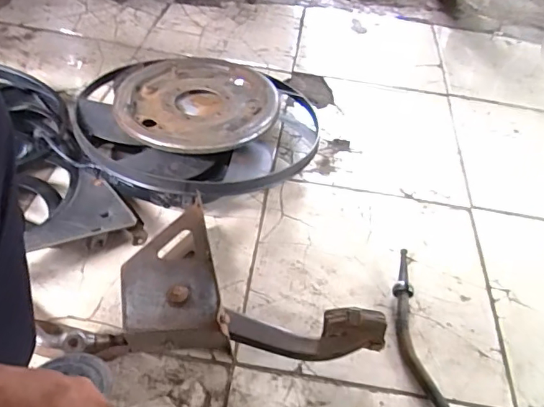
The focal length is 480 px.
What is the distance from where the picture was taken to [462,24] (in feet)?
4.39

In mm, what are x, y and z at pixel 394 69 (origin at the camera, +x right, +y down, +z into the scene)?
(301, -329, 1186)

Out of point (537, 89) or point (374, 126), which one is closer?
point (374, 126)

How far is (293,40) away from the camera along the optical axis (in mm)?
1259

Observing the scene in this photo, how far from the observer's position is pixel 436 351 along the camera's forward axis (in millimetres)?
709

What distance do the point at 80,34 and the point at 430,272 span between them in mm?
1001

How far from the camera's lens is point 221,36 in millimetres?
1268

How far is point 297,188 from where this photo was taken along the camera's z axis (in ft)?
3.02

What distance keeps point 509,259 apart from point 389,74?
55.2cm

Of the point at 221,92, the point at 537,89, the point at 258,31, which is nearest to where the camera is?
the point at 221,92

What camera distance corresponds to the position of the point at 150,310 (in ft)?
2.15

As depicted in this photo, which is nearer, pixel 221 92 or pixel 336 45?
pixel 221 92

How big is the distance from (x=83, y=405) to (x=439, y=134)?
91.4 centimetres

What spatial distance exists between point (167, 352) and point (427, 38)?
1049 millimetres

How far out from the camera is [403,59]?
1.20 metres

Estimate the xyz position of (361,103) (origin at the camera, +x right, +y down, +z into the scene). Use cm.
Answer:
(20.6, -22.9, 111.1)

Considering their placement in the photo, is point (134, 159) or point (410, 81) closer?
point (134, 159)

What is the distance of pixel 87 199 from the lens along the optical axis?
0.80m

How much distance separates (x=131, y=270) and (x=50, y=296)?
133 mm

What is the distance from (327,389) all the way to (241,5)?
3.537ft

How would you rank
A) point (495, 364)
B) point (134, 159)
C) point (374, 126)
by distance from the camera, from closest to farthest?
point (495, 364) < point (134, 159) < point (374, 126)

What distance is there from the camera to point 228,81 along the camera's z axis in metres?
0.94

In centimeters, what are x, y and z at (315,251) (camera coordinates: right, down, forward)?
(7.3, 8.2, 82.2)
